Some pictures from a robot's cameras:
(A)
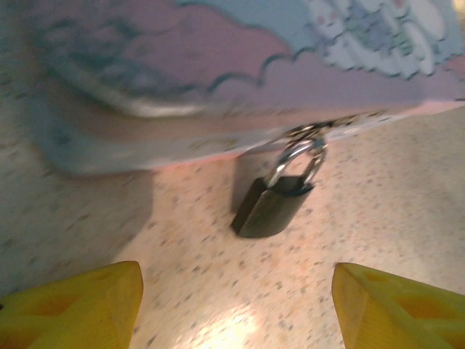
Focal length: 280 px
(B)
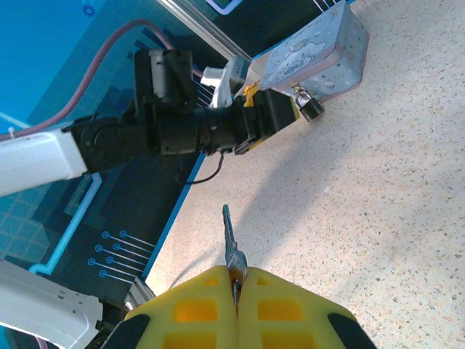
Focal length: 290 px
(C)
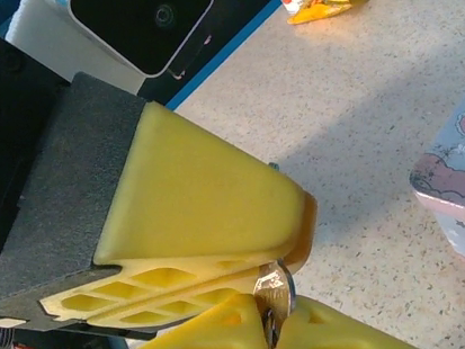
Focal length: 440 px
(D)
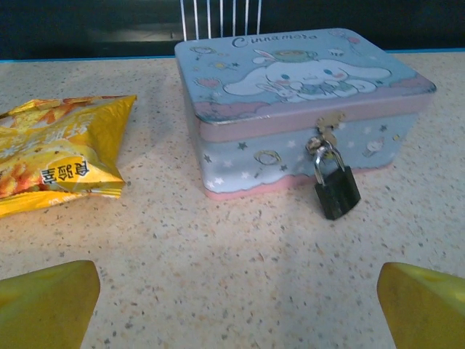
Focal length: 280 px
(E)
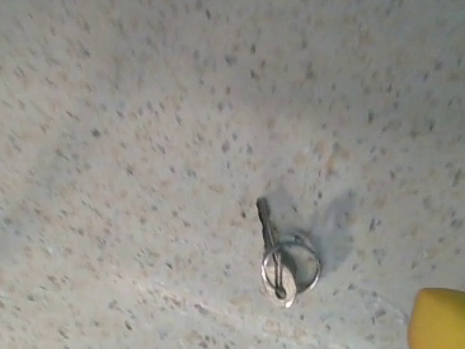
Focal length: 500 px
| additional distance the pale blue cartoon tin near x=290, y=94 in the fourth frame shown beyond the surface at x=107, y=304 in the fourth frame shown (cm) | 2.5 |
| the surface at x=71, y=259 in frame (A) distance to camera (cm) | 9.4 |
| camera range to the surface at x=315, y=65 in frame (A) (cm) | 6.3 |
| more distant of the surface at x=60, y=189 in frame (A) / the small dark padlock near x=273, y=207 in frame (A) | small dark padlock near x=273, y=207 in frame (A) |
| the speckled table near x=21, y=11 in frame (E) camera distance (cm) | 22.9 |
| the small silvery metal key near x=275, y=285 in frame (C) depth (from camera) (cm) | 8.8 |
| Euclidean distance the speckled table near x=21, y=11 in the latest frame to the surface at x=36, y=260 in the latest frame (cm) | 12.3 |
